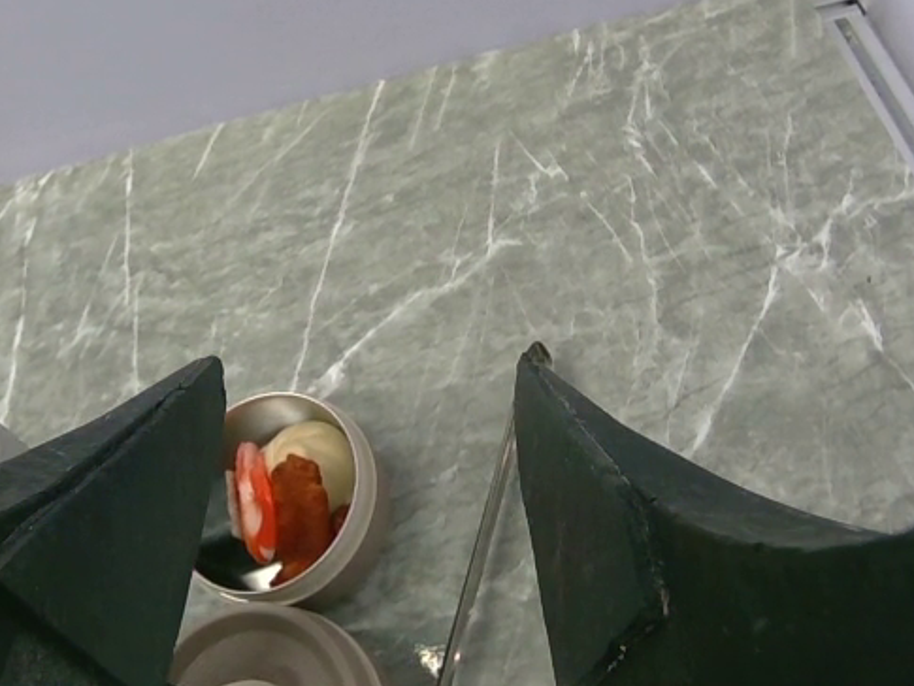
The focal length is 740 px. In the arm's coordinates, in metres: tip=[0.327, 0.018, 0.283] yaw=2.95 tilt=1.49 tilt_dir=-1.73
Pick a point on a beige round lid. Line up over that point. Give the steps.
Beige round lid: at (274, 653)
Spot straight below the gripper: (556, 626)
Error right in the image ≈ -0.121 m
Error up in the image ≈ -0.016 m
Image right, in the arm's axes = (cos(yaw), sin(yaw)) = (cos(2.95), sin(2.95)) = (-0.982, 0.190)
Image up, in the arm's axes = (-sin(yaw), cos(yaw)) = (-0.190, -0.982)
Move = error right × image right + error up × image up = -0.121 × (-0.982, 0.190) + (-0.016) × (-0.190, -0.982) = (0.122, -0.007) m
New position = tip + move = (0.327, 0.018) + (0.122, -0.007) = (0.449, 0.011) m
Length of the move = √(0.122² + (-0.007)²) = 0.122 m
Lined up to begin with (within 0.02 m)? 0.122 ≥ 0.02, so no
